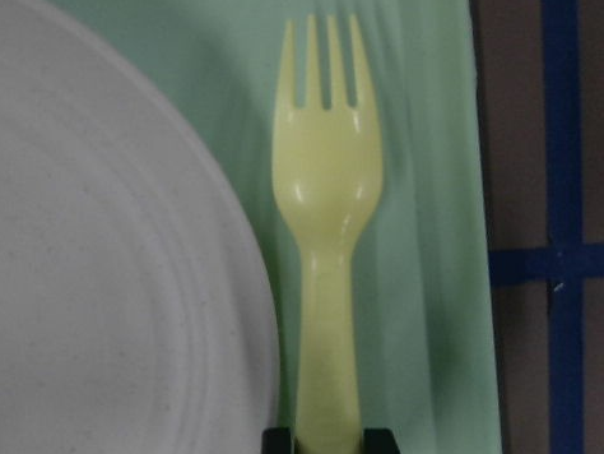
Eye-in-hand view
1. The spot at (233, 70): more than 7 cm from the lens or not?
Yes
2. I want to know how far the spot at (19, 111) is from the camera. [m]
Around 0.152 m
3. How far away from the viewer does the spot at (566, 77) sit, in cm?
Around 16.4 cm
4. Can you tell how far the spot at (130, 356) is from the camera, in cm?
Around 15.4 cm
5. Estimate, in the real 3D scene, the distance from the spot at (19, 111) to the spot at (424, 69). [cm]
Around 10.7 cm
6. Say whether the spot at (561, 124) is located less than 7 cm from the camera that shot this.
No
